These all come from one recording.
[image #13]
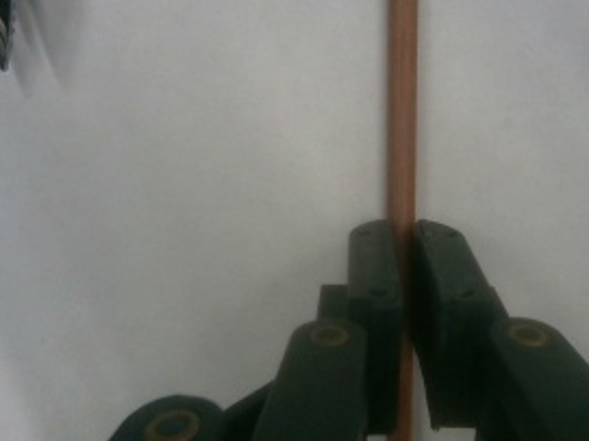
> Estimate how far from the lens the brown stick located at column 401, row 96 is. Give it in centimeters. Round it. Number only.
11
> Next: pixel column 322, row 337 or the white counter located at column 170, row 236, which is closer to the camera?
pixel column 322, row 337
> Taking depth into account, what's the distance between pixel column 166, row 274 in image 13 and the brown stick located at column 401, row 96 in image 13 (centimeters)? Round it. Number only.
7
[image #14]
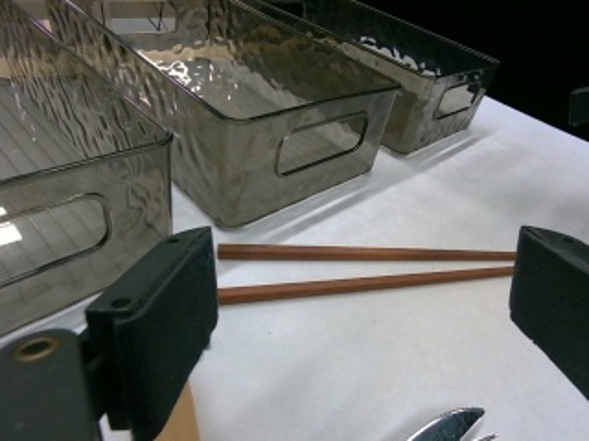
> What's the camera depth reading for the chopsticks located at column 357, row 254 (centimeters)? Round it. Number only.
25
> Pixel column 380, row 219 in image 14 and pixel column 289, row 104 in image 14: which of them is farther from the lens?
pixel column 289, row 104 in image 14
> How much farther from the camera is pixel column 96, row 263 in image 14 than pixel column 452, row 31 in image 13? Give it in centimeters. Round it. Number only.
8
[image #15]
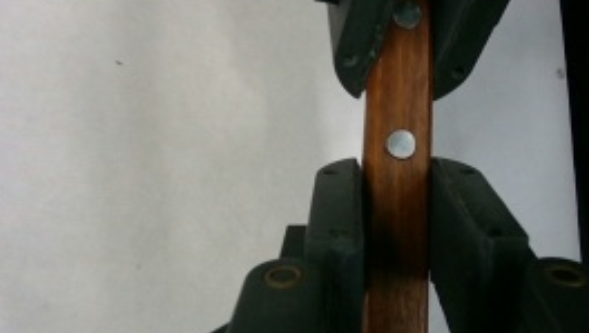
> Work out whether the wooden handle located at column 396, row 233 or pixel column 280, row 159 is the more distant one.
pixel column 280, row 159
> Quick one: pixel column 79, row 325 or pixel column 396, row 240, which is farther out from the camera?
pixel column 79, row 325
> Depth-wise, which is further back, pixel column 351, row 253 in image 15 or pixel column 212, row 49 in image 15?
pixel column 212, row 49 in image 15
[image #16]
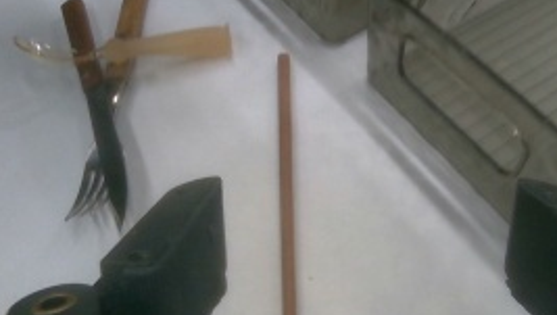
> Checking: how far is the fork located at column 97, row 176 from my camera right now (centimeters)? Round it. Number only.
27
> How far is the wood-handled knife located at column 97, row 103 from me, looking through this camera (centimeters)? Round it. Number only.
29
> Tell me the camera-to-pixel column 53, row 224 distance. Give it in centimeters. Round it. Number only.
26
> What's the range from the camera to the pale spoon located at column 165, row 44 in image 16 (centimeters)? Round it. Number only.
30
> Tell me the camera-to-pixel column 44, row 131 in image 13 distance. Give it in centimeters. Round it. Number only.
12
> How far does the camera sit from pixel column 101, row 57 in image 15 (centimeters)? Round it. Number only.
17
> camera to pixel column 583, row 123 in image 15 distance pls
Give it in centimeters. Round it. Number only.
18
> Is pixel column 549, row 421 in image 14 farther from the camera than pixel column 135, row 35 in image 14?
no
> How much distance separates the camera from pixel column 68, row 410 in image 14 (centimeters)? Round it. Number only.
5
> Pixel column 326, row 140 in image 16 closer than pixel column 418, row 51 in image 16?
no
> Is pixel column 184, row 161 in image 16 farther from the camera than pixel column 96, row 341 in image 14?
yes
